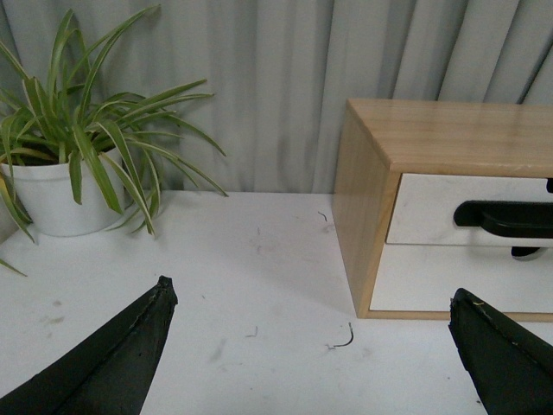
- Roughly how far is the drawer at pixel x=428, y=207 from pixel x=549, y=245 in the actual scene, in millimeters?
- It's about 136 mm.
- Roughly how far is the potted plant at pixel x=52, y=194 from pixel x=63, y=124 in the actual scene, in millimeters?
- It's about 110 mm.
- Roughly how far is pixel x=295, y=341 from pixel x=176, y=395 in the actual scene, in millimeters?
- It's about 137 mm.
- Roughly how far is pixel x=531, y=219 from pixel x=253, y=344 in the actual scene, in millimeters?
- It's about 312 mm.
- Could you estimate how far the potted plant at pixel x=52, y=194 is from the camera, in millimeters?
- I'd estimate 494 mm.
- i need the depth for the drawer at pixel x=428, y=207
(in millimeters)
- Close to 337 mm.
